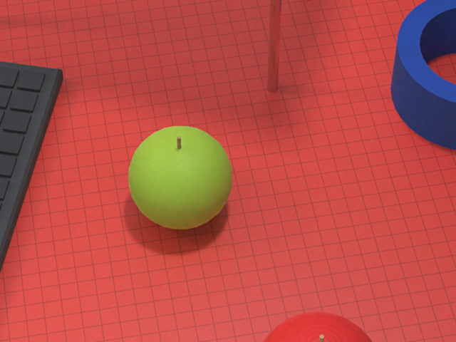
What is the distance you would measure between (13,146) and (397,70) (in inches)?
10.49

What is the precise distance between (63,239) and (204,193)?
4.10 inches

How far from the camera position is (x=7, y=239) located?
908mm

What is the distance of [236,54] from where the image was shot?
3.345 ft

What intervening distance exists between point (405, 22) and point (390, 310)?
0.210 m

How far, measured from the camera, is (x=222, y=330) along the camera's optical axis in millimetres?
878

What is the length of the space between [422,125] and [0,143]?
0.288 metres

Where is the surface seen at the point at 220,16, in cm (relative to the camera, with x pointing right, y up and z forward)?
(-0.6, 11.4, 104.3)

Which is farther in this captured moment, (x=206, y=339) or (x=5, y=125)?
(x=5, y=125)

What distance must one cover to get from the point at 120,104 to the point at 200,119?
58mm

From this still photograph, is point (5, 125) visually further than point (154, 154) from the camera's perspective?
Yes

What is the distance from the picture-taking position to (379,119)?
38.69 inches

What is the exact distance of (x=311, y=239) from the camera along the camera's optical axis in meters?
0.921

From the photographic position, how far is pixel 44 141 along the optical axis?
38.19 inches

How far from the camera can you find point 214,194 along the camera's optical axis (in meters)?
0.889

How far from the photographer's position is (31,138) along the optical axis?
954 mm

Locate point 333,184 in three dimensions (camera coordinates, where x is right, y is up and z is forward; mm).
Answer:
(71, -9, 948)

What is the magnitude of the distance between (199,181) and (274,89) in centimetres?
14.0

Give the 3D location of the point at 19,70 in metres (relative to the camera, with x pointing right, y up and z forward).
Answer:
(-0.147, 0.071, 0.991)

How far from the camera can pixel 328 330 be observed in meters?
0.800
